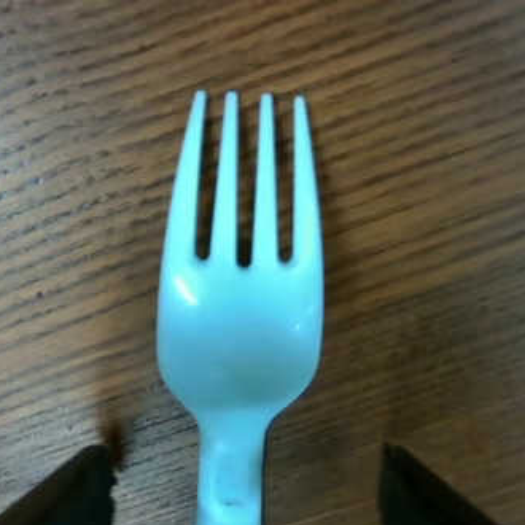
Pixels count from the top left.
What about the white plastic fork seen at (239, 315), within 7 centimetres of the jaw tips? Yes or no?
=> yes
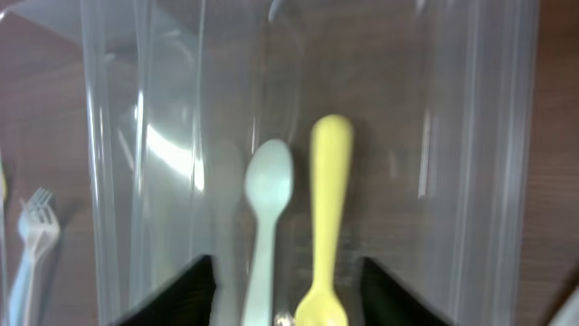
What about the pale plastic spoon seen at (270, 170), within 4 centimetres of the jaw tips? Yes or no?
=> no
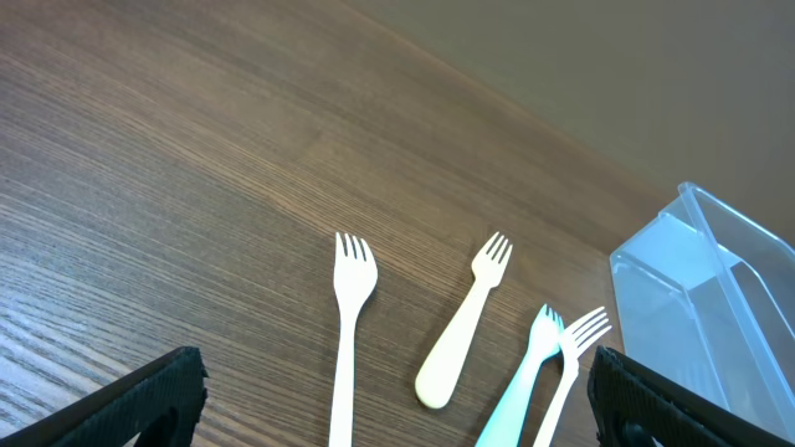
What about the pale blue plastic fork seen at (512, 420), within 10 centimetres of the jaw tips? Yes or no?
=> no
